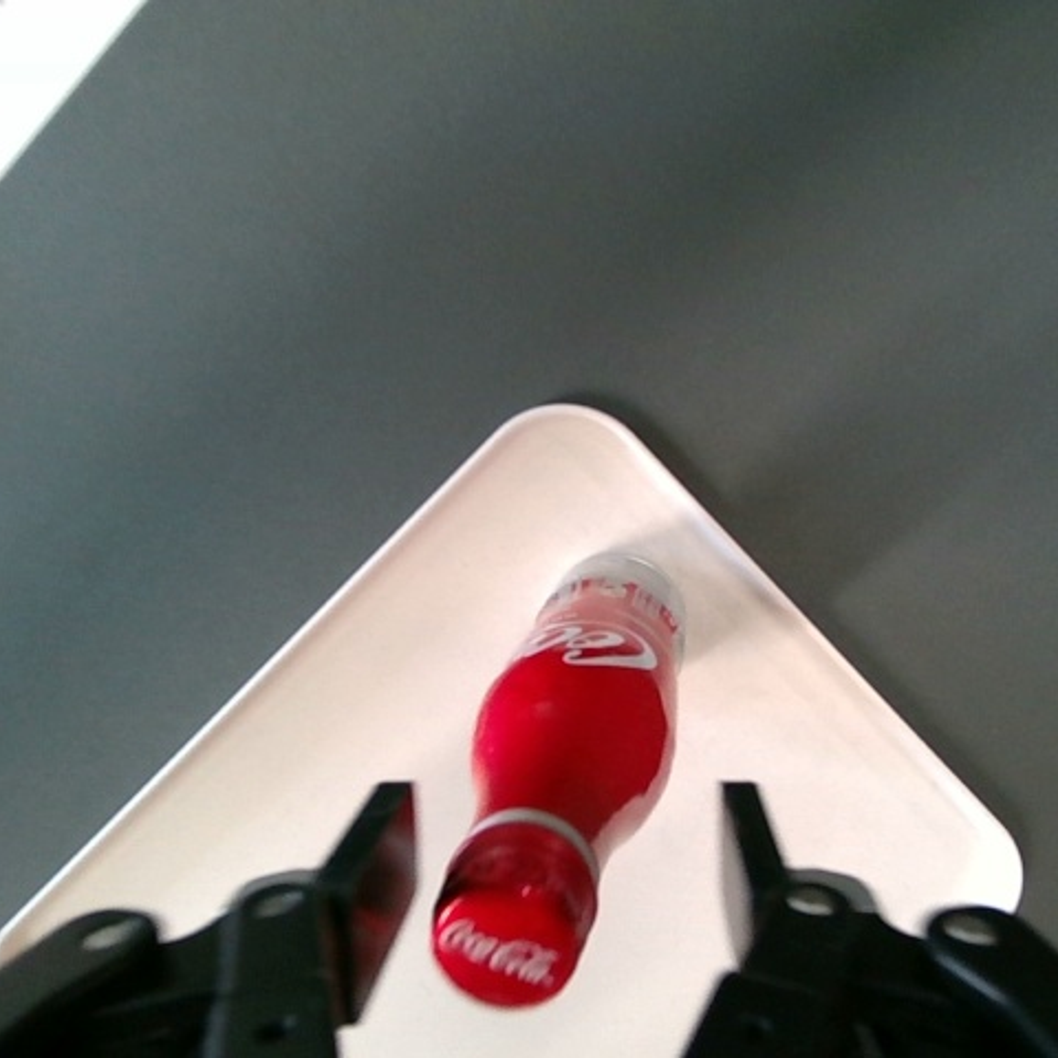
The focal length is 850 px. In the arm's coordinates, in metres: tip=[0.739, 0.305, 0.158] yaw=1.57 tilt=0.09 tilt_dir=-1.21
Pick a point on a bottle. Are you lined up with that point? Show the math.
Bottle: at (571, 739)
Where the gripper would land: (556, 822)
Error right in the picture ≈ 0.000 m
Error up in the picture ≈ 0.007 m
Picture right, in the arm's axes = (cos(yaw), sin(yaw)) = (cos(1.57), sin(1.57)) = (0.001, 1.000)
Picture up, in the arm's axes = (-sin(yaw), cos(yaw)) = (-1.000, 0.001)
Move = error right * picture right + error up * picture up = 0.000 * (0.001, 1.000) + 0.007 * (-1.000, 0.001) = (-0.007, 0.000) m
Goal = tip + move = (0.739, 0.305) + (-0.007, 0.000) = (0.732, 0.305) m
Distance to move = sqrt((-0.007)^2 + 0.000^2) = 0.007 m
Lined up (within 0.02 m)? 0.007 < 0.02, so yes
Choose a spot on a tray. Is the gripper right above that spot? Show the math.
Tray: at (371, 693)
Where the gripper would land: (556, 822)
Error right in the picture ≈ -0.100 m
Error up in the picture ≈ -0.037 m (measured in the arm's xy plane; from this camera angle, the point appears above the landing spot)
Picture right, in the arm's axes = (cos(yaw), sin(yaw)) = (cos(1.57), sin(1.57)) = (0.001, 1.000)
Picture up, in the arm's axes = (-sin(yaw), cos(yaw)) = (-1.000, 0.001)
Move = error right * picture right + error up * picture up = -0.100 * (0.001, 1.000) + (-0.037) * (-1.000, 0.001) = (0.037, -0.100) m
Goal = tip + move = (0.739, 0.305) + (0.037, -0.100) = (0.776, 0.205) m
Distance to move = sqrt(0.037^2 + (-0.100)^2) = 0.107 m
Lined up (within 0.02 m)? 0.107 >= 0.02, so no
